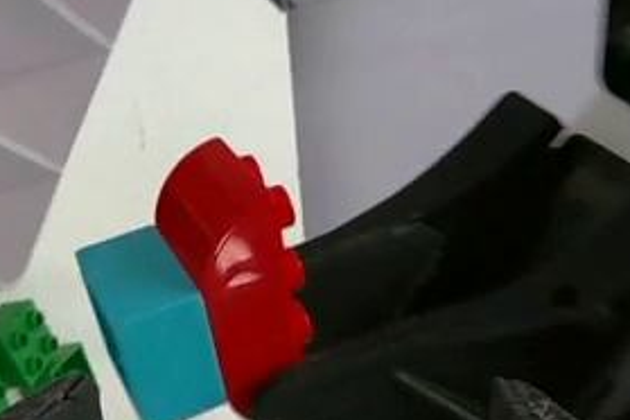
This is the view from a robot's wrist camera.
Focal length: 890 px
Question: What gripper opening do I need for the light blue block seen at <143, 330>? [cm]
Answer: Roughly 2.1 centimeters.

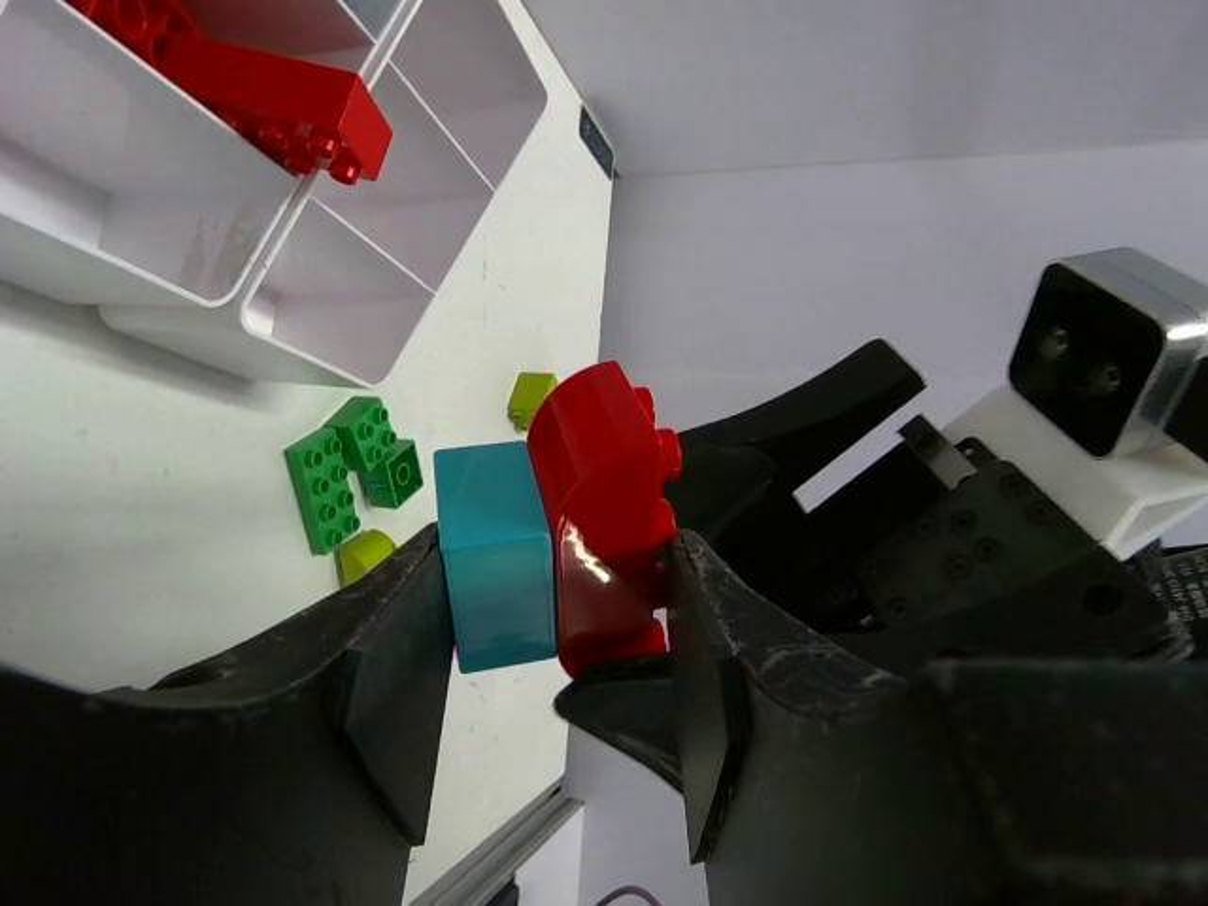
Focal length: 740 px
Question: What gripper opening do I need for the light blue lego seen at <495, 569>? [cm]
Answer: Roughly 1.8 centimeters.

